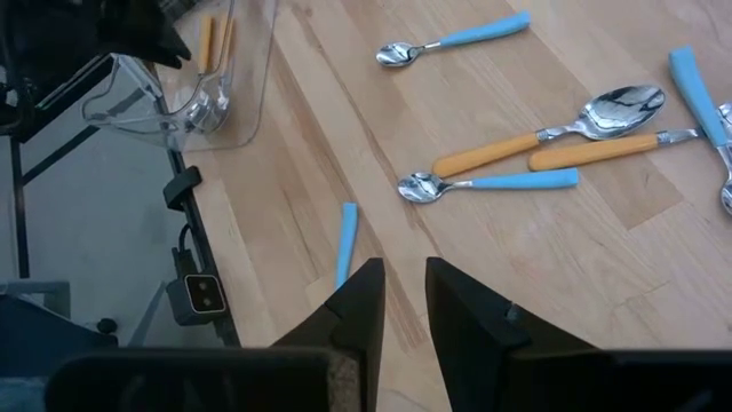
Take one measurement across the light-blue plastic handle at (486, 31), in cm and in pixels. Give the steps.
Real size ≈ 8.7 cm
Edge pixels: (442, 46), (530, 18)
Size in pixels = √((530 − 442)² + (46 − 18)²) = 92 px
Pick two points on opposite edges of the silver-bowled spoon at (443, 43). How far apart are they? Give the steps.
Real size ≈ 15.4 cm
Edge pixels: (378, 59), (529, 23)
Size in pixels = √((529 − 378)² + (59 − 23)²) = 155 px
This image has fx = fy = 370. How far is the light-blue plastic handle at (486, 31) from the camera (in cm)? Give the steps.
Distance from the camera = focal length × real size ÷ size in pixels = 370 × 8.7 ÷ 92 = 35.0 cm
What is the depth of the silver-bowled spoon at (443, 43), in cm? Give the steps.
Distance from the camera = focal length × real size ÷ size in pixels = 370 × 15.4 ÷ 155 = 36.8 cm
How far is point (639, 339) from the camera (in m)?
0.28
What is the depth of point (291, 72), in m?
0.46
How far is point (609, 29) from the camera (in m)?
0.34
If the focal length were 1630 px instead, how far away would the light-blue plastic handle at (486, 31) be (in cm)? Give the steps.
Distance from the camera = focal length × real size ÷ size in pixels = 1630 × 8.7 ÷ 92 = 154.1 cm
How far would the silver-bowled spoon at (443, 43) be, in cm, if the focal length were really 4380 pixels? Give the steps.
Distance from the camera = focal length × real size ÷ size in pixels = 4380 × 15.4 ÷ 155 = 435.2 cm
